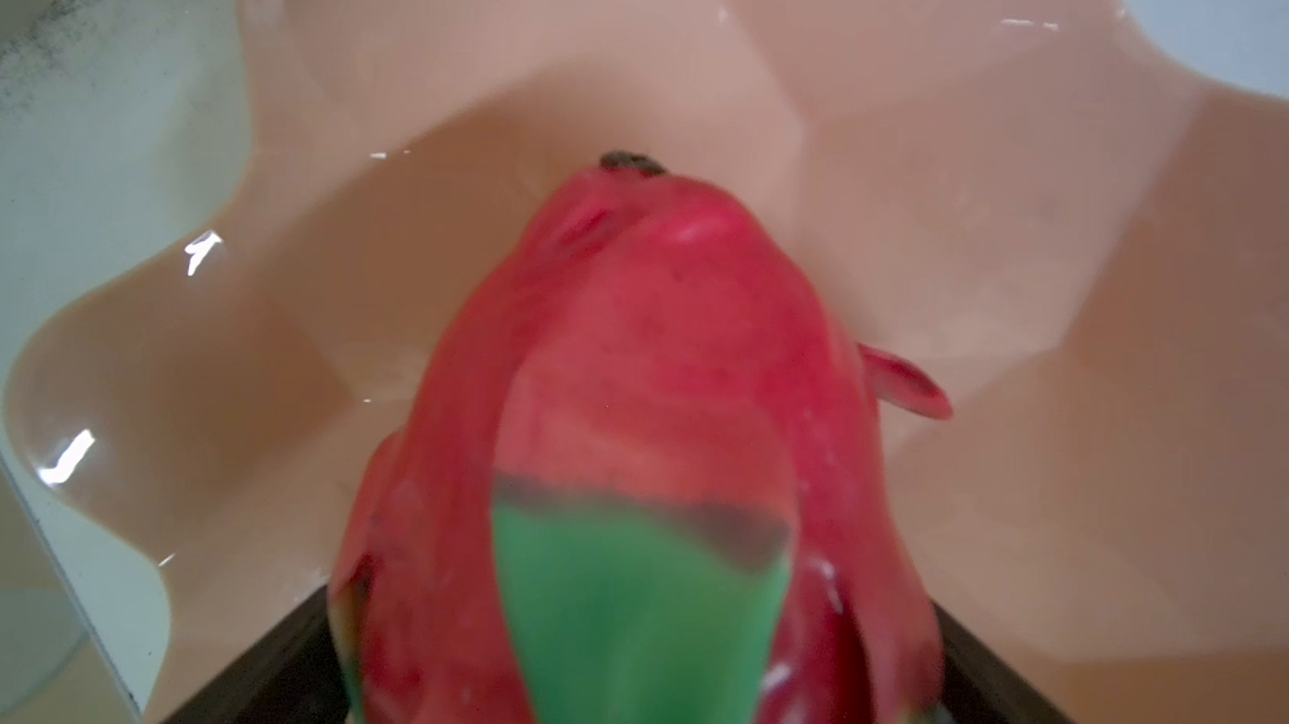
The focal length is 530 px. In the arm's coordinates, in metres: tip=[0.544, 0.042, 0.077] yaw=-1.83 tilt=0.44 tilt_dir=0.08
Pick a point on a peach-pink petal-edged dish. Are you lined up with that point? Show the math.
Peach-pink petal-edged dish: at (848, 29)
Going straight down, the gripper lands at: (650, 496)
Error right in the picture ≈ 0.040 m
Error up in the picture ≈ 0.100 m
Picture right, in the arm's axes = (cos(yaw), sin(yaw)) = (cos(-1.83), sin(-1.83)) = (-0.256, -0.967)
Picture up, in the arm's axes = (-sin(yaw), cos(yaw)) = (0.967, -0.256)
Move = error right × picture right + error up × picture up = 0.040 × (-0.256, -0.967) + 0.100 × (0.967, -0.256) = (0.086, -0.064) m
New position = tip + move = (0.544, 0.042) + (0.086, -0.064) = (0.630, -0.022) m
Distance to move = √(0.086² + (-0.064)²) = 0.107 m
Lined up (within 0.02 m)? 0.107 ≥ 0.02, so no
